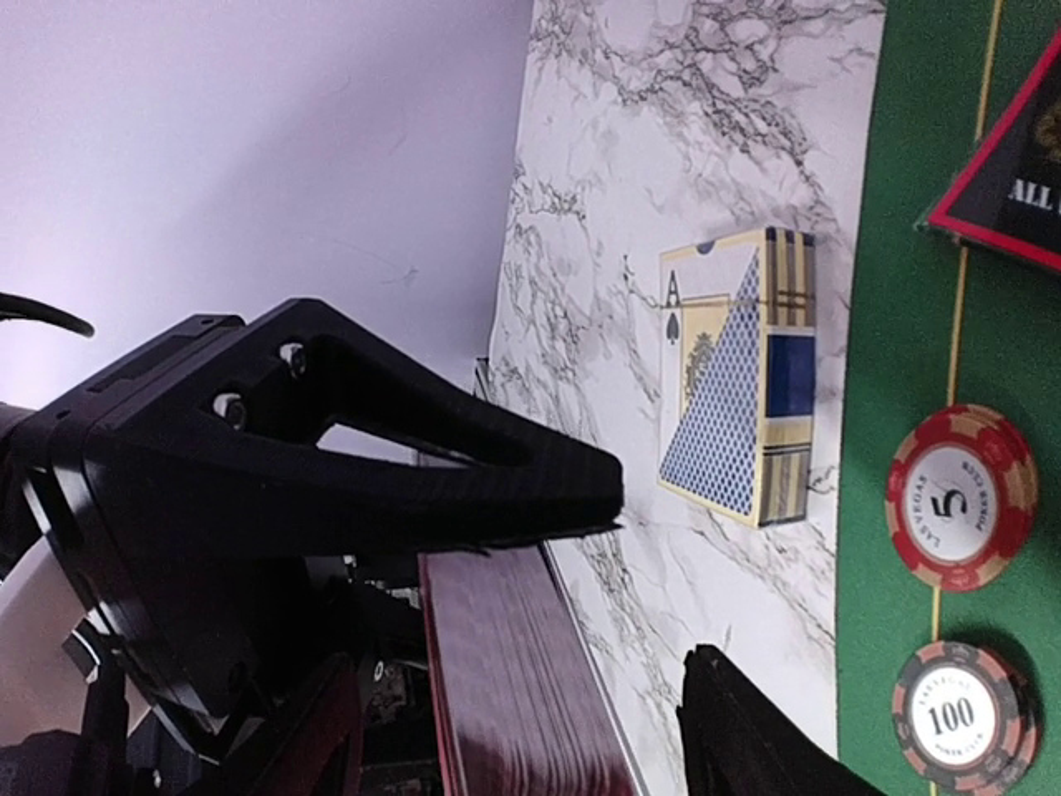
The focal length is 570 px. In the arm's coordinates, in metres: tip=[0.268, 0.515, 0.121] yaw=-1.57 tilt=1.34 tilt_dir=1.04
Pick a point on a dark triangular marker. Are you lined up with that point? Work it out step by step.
Dark triangular marker: at (1000, 206)
Spot straight below the gripper: (523, 683)
Offset right in the picture ≈ 0.041 m
Offset up in the picture ≈ 0.088 m
Picture right, in the arm's axes = (cos(yaw), sin(yaw)) = (cos(-1.57), sin(-1.57)) = (0.001, -1.000)
Picture up, in the arm's axes = (-sin(yaw), cos(yaw)) = (1.000, 0.001)
Move = offset right · picture right + offset up · picture up = 0.041 · (0.001, -1.000) + 0.088 · (1.000, 0.001) = (0.088, -0.041) m
Goal = tip + move = (0.268, 0.515) + (0.088, -0.041) = (0.356, 0.474) m
Length of the move = √(0.088² + (-0.041)²) = 0.097 m
Lined up (within 0.02 m)? 0.097 ≥ 0.02, so no
